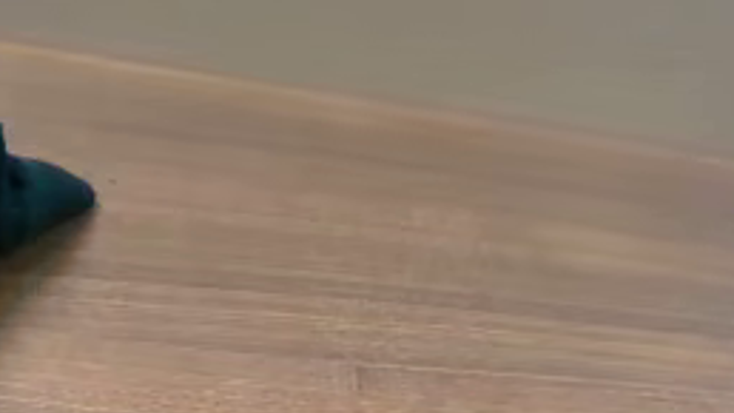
Is point column 231, row 132 or point column 635, row 326 the nearer one?
Answer: Point column 635, row 326, by the look of it.
I'd like the distance from the camera to point column 103, row 138.
Answer: Approximately 0.504 metres.
From where this photo was taken, how far away is point column 263, row 197?
Answer: I'd say 0.491 metres.
what is distance of point column 41, row 9 to the camera
Answer: It's about 0.582 metres away.
Tell me the distance from the viewpoint to point column 137, row 72.
Answer: About 0.585 metres.
If you stretched a string from point column 41, row 9 straight to point column 194, row 18, how long would it be?
Answer: Estimated: 0.099 metres.
Quick one: depth of point column 194, row 18?
Answer: The depth is 0.597 metres.
